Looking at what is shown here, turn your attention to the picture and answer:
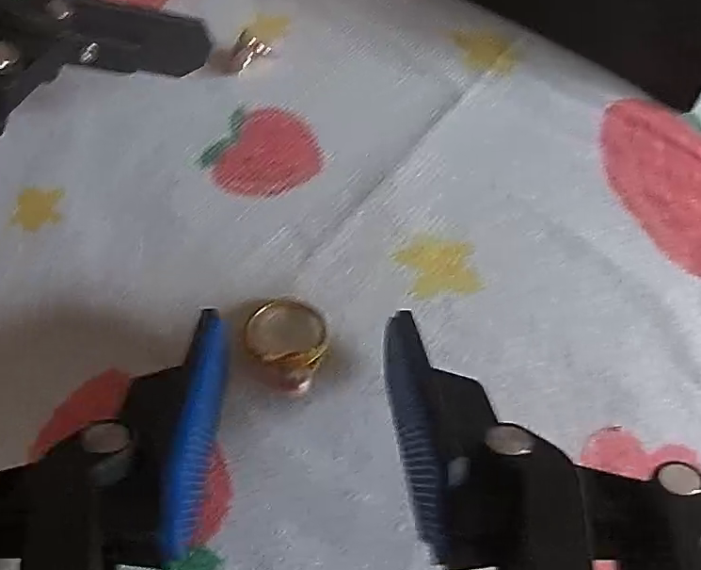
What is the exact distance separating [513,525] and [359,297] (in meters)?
0.084

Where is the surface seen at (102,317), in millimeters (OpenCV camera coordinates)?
(-63, 10, 138)

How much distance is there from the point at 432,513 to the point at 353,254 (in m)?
0.085

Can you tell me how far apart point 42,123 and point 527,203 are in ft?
0.517

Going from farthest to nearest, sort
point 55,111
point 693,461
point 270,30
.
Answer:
point 270,30 → point 55,111 → point 693,461

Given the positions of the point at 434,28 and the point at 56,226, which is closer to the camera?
the point at 56,226

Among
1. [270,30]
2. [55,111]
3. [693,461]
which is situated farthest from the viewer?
[270,30]

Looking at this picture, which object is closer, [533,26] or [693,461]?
[693,461]

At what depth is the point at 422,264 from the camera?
5.94 inches

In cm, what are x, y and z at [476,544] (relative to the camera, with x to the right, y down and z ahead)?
(1.7, 3.5, 7.2)

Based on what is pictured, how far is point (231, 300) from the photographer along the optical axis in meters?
0.143

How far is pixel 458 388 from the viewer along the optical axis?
9.5 cm

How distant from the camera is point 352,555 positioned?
0.379ft

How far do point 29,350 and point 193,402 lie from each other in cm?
7.1

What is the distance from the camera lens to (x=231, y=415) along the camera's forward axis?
0.424 ft

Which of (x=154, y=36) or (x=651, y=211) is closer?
(x=154, y=36)

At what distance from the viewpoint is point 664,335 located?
14.2cm

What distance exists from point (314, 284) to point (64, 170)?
8.7cm

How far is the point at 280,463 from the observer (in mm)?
124

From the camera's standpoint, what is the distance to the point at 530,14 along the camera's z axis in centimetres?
19.6

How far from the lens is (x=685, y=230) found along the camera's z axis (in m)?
0.159

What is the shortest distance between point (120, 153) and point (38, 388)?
7.7cm

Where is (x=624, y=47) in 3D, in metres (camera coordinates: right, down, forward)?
(0.102, -0.081, 0.181)
